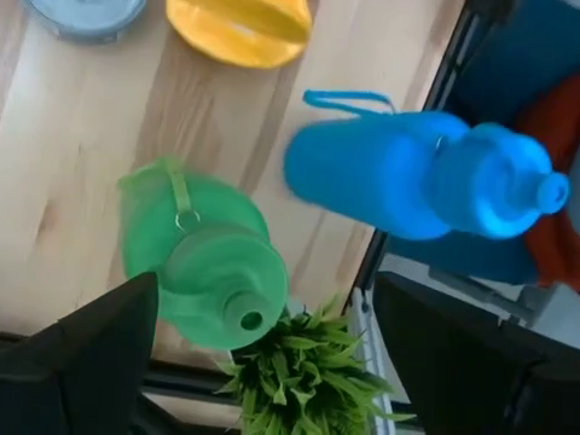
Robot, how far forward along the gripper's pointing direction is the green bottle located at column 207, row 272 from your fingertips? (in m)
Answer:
Looks like 0.024 meters.
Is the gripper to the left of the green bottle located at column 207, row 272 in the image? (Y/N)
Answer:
N
